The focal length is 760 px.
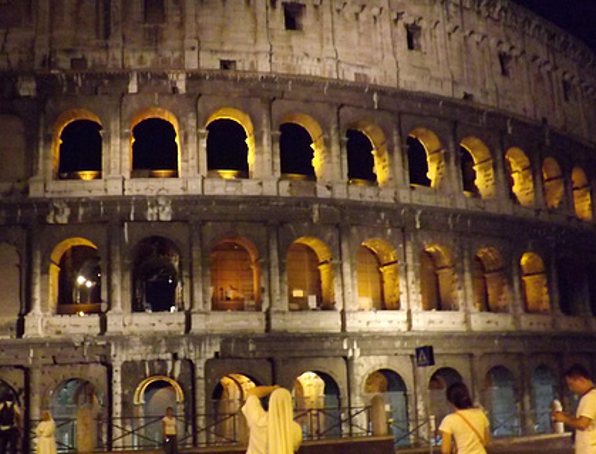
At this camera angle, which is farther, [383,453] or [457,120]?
[457,120]

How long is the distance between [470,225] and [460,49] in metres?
6.46

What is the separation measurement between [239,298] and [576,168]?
16.1m

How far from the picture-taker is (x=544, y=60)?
30.6 meters

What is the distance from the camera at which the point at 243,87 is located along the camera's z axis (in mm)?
23567

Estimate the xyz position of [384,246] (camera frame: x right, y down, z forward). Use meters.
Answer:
(2.75, 0.64, 24.46)

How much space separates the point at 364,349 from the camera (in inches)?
905

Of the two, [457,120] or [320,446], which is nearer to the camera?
[320,446]

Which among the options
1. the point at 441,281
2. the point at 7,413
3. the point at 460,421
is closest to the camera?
the point at 460,421

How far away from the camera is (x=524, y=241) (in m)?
27.4

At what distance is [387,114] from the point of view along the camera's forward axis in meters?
25.4

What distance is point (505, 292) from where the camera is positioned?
26754 millimetres

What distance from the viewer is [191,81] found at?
23.1 meters

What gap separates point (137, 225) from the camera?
2195cm

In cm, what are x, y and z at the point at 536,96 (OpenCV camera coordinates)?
(916, -502, 3012)

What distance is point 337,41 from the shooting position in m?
25.0

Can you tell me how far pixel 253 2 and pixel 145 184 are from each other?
6.90 m

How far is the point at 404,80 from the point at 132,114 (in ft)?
30.2

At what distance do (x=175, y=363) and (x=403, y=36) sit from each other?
44.0 feet

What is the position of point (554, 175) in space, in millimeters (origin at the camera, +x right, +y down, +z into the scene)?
(9929, -1973, 30392)

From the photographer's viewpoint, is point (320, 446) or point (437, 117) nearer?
point (320, 446)

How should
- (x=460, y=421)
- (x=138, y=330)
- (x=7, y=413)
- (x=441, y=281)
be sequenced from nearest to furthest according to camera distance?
(x=460, y=421), (x=7, y=413), (x=138, y=330), (x=441, y=281)

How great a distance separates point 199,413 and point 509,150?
1534 cm
